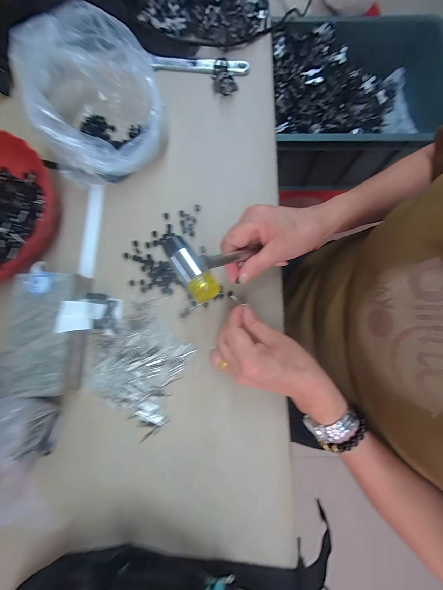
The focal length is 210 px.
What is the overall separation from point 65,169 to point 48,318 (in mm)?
238

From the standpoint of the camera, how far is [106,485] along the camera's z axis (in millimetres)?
273

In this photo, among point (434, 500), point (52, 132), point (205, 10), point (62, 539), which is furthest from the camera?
point (205, 10)

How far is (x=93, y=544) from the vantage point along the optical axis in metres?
0.234

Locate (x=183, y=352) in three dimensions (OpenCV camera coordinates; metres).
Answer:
(-0.051, 0.078, 0.290)

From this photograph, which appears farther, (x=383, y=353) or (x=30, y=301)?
(x=30, y=301)

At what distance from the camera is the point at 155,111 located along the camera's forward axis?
309 millimetres

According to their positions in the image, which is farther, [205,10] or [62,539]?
[205,10]

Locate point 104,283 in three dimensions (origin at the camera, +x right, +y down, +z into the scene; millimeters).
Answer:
(-168, -16, 305)

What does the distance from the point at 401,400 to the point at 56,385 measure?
34.9 cm

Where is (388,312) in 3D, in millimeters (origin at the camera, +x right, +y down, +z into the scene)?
(150, 16, 196)

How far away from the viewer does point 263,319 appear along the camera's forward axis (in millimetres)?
306

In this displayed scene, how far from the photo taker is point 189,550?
0.784ft

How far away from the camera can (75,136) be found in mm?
276

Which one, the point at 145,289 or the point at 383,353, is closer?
the point at 383,353

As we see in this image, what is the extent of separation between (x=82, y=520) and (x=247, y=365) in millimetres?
265

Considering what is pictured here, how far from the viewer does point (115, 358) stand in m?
0.286

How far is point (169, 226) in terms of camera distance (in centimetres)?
32.6

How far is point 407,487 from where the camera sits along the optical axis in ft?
0.668

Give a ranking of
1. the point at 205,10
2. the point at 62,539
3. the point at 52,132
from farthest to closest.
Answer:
the point at 205,10 > the point at 52,132 > the point at 62,539

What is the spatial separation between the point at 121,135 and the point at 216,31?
252 mm

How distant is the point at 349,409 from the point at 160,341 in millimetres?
234

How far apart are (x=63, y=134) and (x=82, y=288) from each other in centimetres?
19.8
